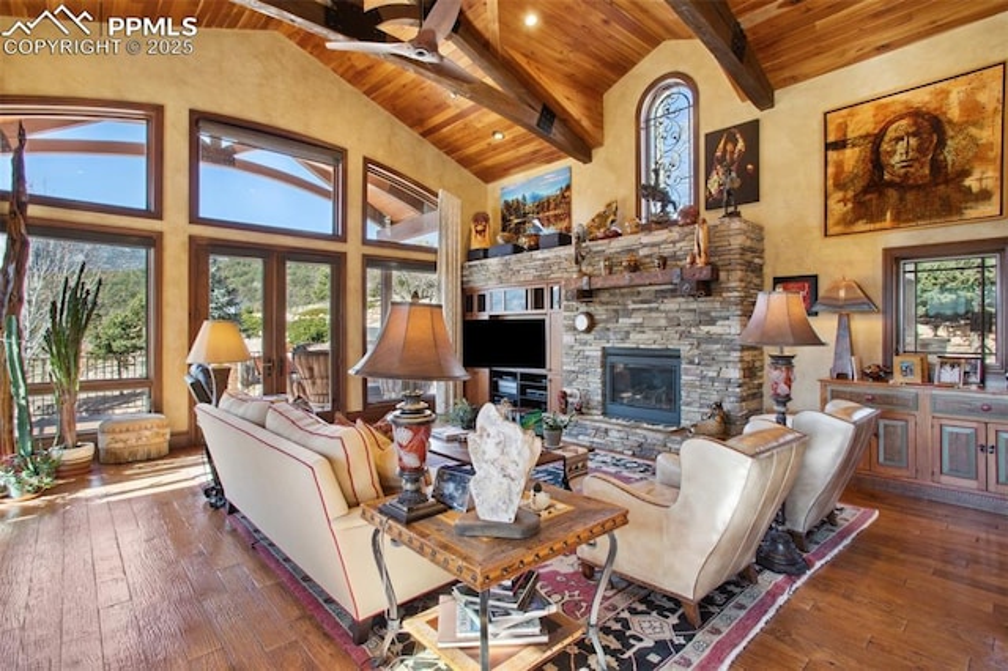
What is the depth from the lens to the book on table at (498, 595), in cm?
201.2
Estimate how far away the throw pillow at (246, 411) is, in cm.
326.6
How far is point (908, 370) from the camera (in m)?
4.303
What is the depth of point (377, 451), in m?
2.520
